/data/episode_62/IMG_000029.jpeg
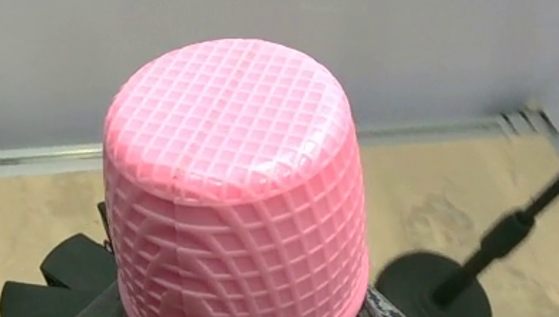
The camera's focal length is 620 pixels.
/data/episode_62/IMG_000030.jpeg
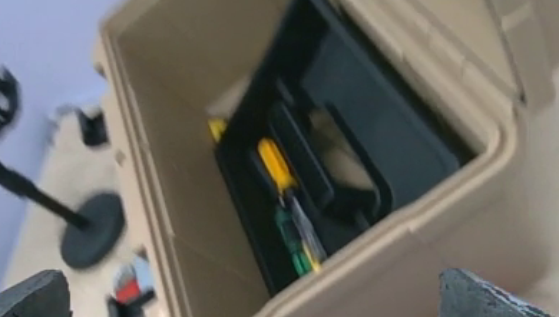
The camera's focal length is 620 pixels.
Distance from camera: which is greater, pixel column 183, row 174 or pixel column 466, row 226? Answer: Pixel column 183, row 174.
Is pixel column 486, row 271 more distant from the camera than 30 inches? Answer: No.
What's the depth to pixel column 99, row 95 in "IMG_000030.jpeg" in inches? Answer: 39.2 inches.
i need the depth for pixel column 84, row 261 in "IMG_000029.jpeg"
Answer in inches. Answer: 6.6 inches.
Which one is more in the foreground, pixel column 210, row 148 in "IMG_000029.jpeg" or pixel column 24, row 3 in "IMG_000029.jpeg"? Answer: Pixel column 210, row 148 in "IMG_000029.jpeg".
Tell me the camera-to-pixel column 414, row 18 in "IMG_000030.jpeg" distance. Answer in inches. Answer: 15.5 inches.
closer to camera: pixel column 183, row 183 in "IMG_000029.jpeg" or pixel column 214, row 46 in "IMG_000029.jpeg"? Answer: Pixel column 183, row 183 in "IMG_000029.jpeg".
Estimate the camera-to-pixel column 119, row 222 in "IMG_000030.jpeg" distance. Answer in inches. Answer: 29.2 inches.
